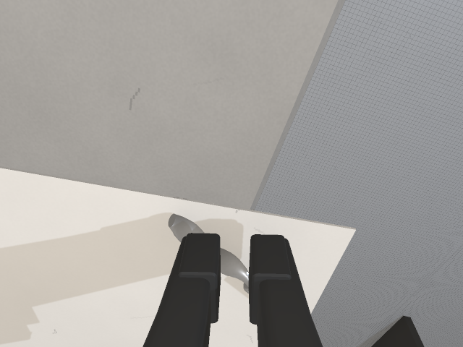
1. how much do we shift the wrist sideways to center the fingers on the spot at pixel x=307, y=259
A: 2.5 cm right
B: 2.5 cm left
A
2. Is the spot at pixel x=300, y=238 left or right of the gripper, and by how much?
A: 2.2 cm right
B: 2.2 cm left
A
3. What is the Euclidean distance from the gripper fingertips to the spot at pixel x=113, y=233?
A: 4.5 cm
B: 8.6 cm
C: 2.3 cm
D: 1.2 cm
A
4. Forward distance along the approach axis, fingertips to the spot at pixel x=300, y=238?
1.1 cm
